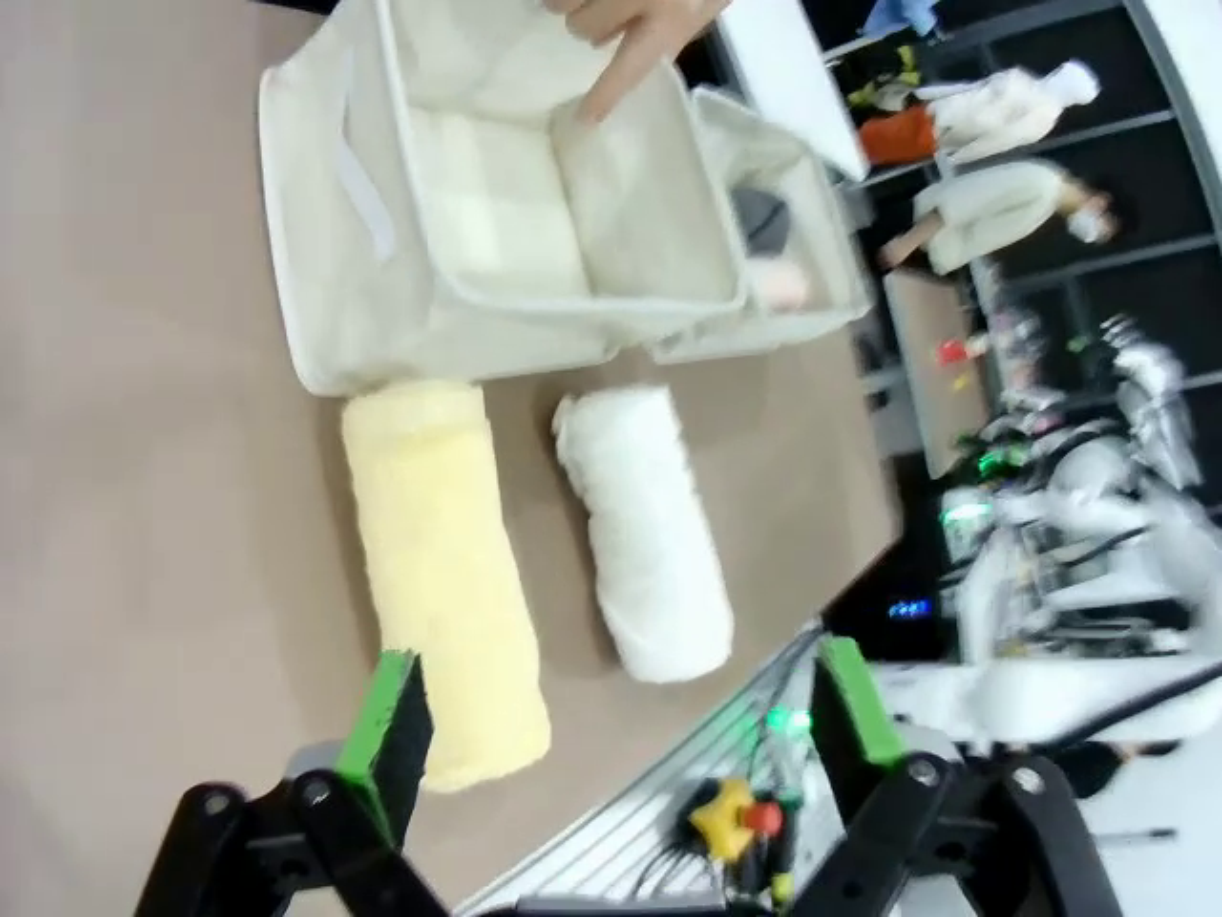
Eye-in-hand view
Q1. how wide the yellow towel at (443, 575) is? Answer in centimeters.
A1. That'd be about 7.7 cm.

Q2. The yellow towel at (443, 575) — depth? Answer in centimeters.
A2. Looks like 33.0 cm.

